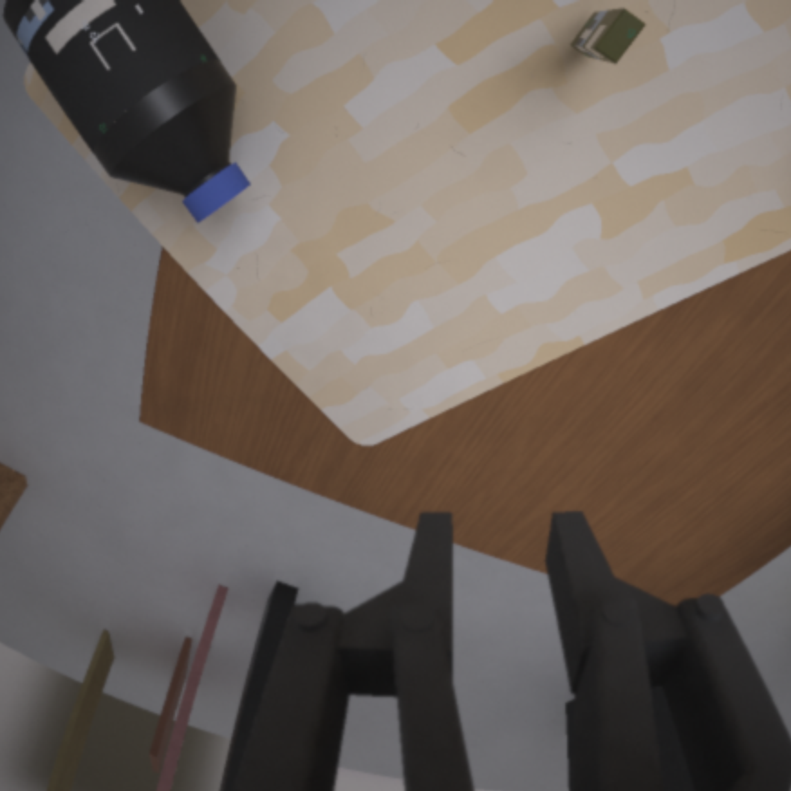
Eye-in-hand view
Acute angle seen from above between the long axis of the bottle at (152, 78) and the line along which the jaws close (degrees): 63
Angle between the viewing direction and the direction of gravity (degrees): 39
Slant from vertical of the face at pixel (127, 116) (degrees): 79
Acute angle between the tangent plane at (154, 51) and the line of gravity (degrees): 40
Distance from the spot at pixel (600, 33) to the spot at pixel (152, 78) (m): 0.17
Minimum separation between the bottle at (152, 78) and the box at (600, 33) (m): 0.14
